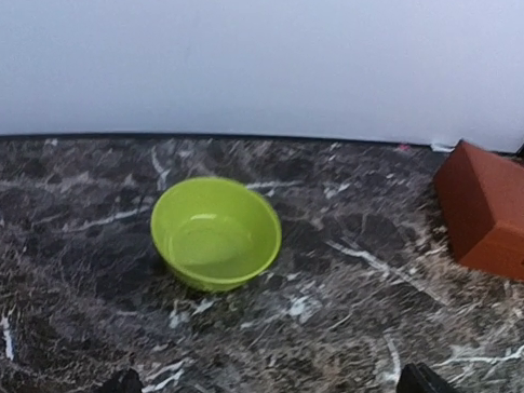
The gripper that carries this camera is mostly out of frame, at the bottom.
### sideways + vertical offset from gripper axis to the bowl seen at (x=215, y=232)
It's 52 millimetres to the left and 95 millimetres down in the gripper's frame.

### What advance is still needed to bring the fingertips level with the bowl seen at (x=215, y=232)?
Estimated 253 millimetres.

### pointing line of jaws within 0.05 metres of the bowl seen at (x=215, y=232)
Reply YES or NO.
NO

